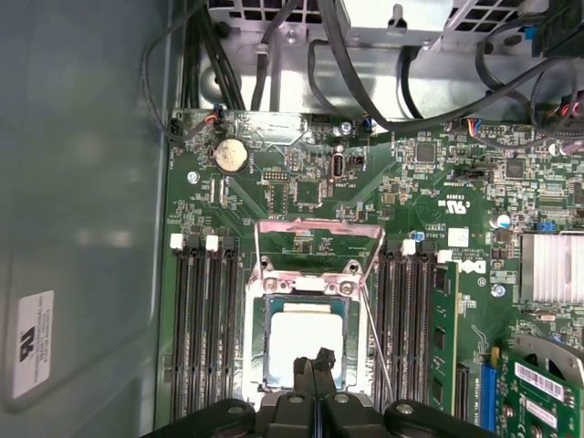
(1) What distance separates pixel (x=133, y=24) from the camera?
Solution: About 0.177 m
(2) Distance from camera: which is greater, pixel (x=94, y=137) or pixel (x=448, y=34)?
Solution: Pixel (x=448, y=34)
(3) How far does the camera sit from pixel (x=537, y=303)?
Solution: About 0.226 m
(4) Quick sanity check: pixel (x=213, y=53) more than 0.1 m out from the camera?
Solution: Yes
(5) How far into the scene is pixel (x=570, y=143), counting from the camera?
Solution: About 0.231 m
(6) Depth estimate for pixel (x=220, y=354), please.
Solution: About 0.223 m
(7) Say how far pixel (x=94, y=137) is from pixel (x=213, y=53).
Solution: About 0.125 m
